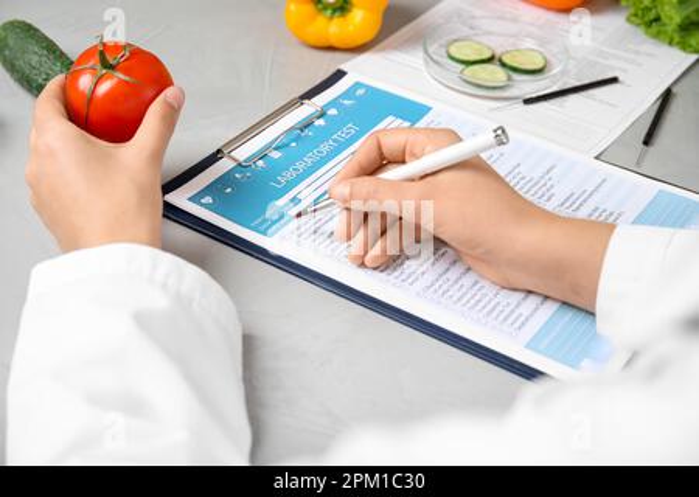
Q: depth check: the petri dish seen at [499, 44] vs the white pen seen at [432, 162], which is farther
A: The petri dish.
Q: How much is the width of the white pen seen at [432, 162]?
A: 1.1 cm.
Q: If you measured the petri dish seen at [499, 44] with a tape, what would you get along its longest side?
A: 10.9 cm.
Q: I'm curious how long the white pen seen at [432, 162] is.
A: 13.0 cm.
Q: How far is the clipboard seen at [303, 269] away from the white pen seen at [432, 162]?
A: 9.8 cm.
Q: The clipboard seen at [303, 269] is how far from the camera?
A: 83.8 cm.
